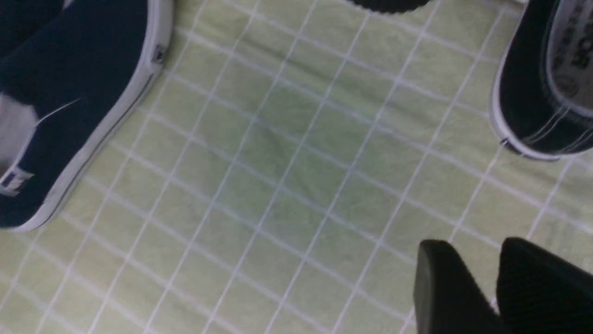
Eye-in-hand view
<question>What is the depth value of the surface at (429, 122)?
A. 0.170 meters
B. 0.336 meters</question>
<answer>B</answer>
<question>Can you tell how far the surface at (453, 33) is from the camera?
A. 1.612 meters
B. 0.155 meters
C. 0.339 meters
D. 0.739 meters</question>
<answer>C</answer>
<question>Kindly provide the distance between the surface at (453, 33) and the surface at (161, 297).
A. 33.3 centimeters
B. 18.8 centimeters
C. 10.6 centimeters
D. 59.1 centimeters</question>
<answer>A</answer>
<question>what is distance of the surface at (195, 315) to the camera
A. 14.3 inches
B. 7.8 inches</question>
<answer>A</answer>
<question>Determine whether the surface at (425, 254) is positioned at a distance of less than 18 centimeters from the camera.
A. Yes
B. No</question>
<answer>A</answer>
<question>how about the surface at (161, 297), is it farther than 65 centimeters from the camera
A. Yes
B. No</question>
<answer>B</answer>
